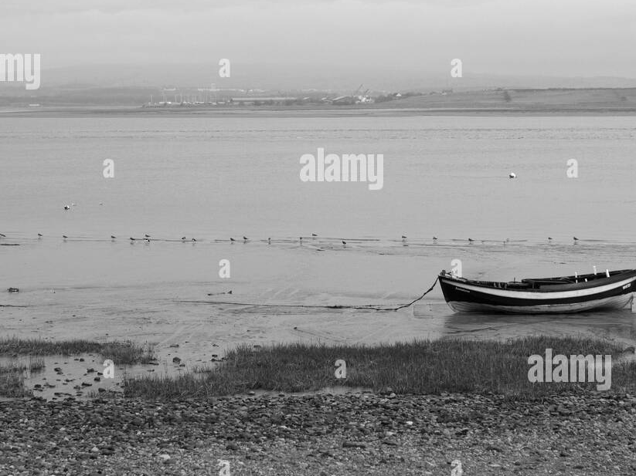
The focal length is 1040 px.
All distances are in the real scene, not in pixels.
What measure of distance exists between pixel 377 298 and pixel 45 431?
55.3 feet

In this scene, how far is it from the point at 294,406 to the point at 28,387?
16.9 ft

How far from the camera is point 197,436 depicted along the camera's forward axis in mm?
15024

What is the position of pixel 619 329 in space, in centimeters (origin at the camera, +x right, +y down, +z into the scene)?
(769, 233, 2639)

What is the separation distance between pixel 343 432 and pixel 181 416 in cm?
267

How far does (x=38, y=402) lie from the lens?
17.3m

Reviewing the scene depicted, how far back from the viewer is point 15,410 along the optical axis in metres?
16.6

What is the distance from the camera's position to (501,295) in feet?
89.9

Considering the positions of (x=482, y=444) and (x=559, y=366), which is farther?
(x=559, y=366)

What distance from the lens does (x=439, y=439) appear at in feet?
48.6

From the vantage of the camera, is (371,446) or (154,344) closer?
(371,446)

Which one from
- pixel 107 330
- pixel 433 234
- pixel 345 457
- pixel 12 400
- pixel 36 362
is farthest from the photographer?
pixel 433 234

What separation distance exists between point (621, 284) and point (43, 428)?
17683 mm

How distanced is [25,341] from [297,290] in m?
11.2

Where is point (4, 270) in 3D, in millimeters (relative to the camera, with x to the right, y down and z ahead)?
(-11184, 1151, 37320)

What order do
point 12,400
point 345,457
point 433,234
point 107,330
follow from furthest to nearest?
1. point 433,234
2. point 107,330
3. point 12,400
4. point 345,457

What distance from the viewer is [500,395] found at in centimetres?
1768

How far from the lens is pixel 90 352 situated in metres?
22.1

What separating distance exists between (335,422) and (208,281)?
19118 millimetres

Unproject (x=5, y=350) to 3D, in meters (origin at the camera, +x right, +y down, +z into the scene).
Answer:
(-6.54, 2.36, 21.97)

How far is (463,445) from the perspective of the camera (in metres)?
14.5

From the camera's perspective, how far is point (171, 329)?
1025 inches
